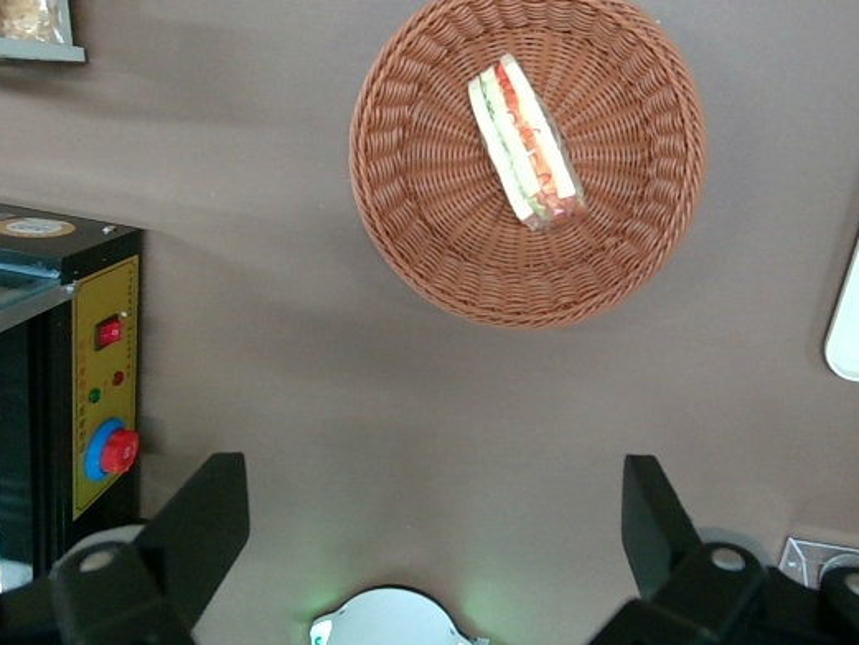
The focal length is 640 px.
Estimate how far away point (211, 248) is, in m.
0.618
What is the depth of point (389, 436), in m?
0.662
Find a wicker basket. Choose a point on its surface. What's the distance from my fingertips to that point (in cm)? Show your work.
Where the fingertips would meet: pixel (440, 464), depth: about 16.3 cm
Wicker basket: pixel (612, 81), depth: about 54.7 cm
Ahead = object depth - fingertip depth = 54.7 - 16.3 = 38.4 cm
Right of the fingertips: about 11.9 cm
Down from the fingertips: about -20.4 cm
Distance = sqrt(ahead^2 + right^2 + down^2) = sqrt(38.4^2 + 11.9^2 + (-20.4)^2) = 45.1 cm
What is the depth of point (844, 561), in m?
0.665
